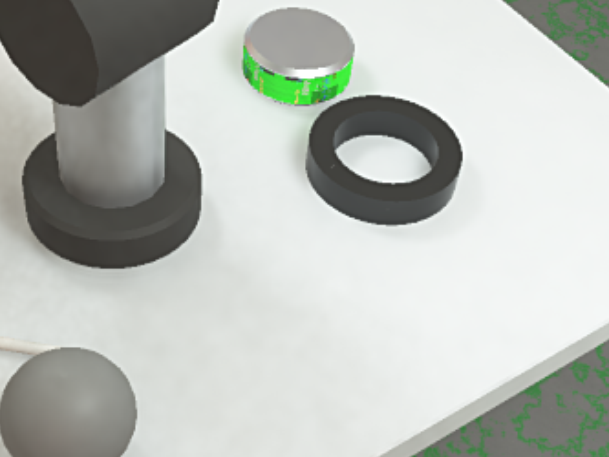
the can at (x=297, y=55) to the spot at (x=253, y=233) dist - 16 centimeters
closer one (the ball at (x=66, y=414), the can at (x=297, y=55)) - the ball
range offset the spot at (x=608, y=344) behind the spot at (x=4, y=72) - 93 centimeters
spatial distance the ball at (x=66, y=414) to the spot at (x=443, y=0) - 55 centimeters
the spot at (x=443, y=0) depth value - 98 centimeters
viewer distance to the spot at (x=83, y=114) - 67 centimeters
